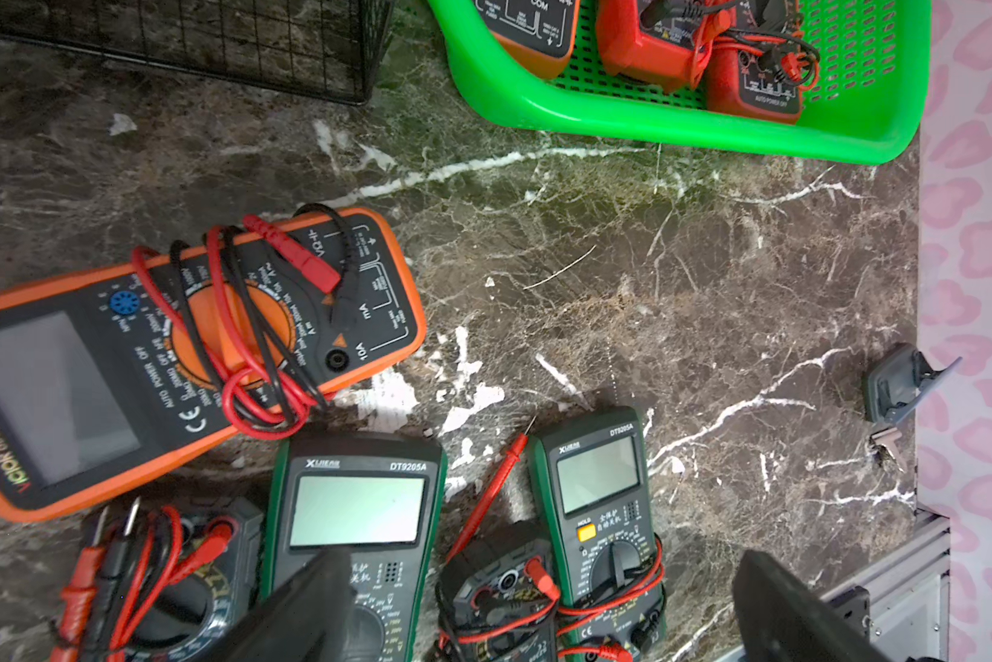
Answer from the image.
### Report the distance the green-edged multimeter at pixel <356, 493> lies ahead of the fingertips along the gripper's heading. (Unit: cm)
9.7

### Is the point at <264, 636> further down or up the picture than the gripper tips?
down

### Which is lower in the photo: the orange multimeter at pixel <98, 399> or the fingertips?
the fingertips

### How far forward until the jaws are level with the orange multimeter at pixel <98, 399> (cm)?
7.0

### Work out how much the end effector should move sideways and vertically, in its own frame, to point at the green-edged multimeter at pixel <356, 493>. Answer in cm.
left 9.8, down 7.6

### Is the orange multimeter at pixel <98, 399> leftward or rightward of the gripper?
left

